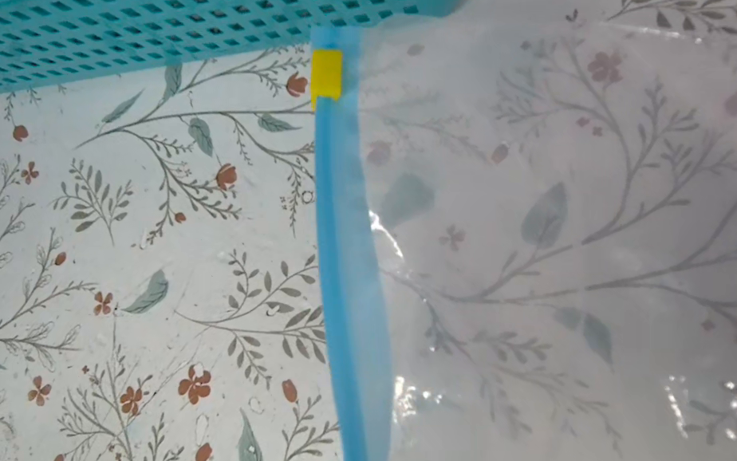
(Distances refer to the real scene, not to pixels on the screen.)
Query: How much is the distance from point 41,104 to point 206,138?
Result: 0.117 m
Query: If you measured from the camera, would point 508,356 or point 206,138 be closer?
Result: point 508,356
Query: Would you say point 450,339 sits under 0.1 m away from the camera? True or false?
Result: false
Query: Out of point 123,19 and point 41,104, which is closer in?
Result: point 123,19
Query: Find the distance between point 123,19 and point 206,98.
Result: 0.054 m
